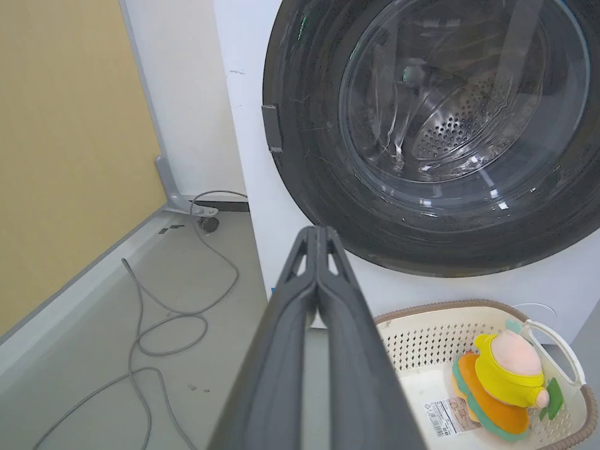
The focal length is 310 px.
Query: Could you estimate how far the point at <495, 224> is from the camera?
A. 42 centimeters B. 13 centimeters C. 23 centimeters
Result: A
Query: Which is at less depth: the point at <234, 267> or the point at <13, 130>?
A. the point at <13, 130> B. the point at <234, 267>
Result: A
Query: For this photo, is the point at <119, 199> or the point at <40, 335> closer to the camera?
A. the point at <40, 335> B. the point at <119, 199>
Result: A
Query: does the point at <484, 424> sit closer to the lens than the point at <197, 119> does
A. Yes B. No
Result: A
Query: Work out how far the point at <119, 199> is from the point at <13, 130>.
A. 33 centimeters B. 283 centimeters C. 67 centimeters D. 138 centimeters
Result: A
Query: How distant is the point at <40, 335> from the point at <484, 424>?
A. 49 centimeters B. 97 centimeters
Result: B
